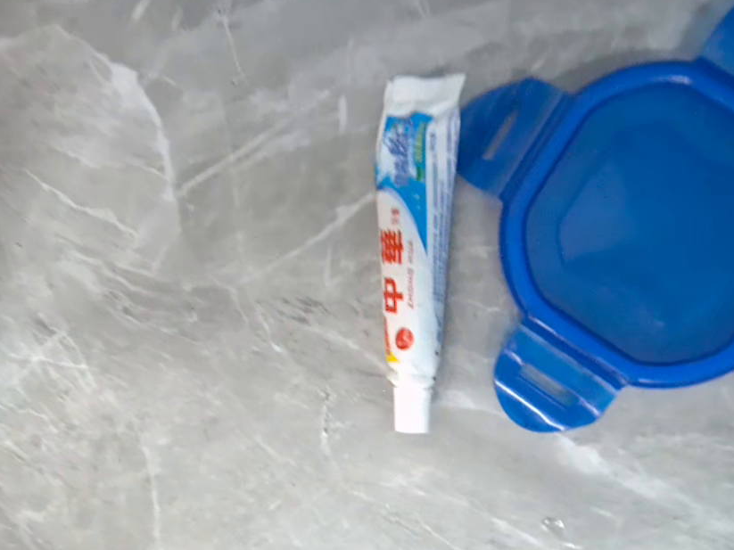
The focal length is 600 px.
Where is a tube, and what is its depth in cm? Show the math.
Pixel: (420, 104)
Endpoints: (379, 249), (447, 255)
Apparent size = √((447 − 379)² + (255 − 249)²) = 68 px
Actual size ≈ 2.1 cm
Depth = focal length × actual size / apparent size = 600 × 2.1 / 68 = 18.5 cm
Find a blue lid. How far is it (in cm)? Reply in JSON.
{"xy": [657, 179], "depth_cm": 17.4}
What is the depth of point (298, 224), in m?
0.210
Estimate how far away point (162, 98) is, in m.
0.221
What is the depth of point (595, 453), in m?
0.189
